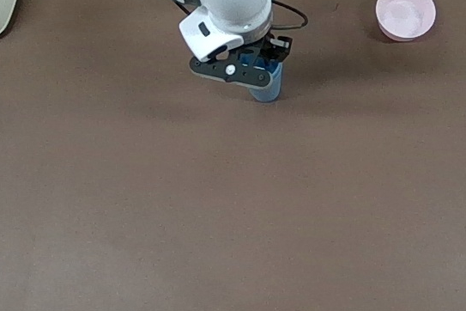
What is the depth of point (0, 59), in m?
1.18
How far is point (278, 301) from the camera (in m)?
0.99
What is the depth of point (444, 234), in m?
1.03
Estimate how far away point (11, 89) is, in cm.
115.3
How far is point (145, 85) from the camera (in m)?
1.15
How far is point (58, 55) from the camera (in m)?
1.18
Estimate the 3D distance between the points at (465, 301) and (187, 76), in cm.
66.5
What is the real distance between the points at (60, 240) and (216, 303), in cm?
31.2
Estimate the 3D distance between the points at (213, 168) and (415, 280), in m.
0.42
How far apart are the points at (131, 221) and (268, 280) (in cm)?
27.4
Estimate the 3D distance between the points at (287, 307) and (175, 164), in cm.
33.0
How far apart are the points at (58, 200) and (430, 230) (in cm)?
69.3
